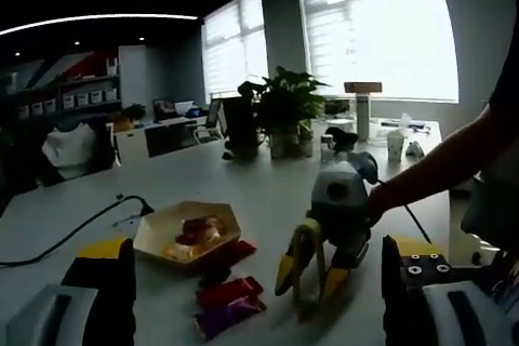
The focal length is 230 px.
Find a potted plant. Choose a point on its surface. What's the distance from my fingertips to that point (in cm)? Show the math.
Where the fingertips would meet: pixel (254, 228), depth: about 12.4 cm
Potted plant: pixel (285, 102), depth: about 88.4 cm
Forward = object depth - fingertip depth = 88.4 - 12.4 = 76.0 cm
Right of the fingertips: about 10.8 cm
Down from the fingertips: about -20.1 cm
Distance = sqrt(forward^2 + right^2 + down^2) = sqrt(76.0^2 + 10.8^2 + (-20.1)^2) = 79.4 cm
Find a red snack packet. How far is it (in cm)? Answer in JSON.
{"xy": [215, 296], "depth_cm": 23.8}
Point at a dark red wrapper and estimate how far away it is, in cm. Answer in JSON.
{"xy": [213, 321], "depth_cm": 19.8}
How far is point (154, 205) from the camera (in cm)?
53.6
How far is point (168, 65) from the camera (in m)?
4.852
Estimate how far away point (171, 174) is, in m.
0.785
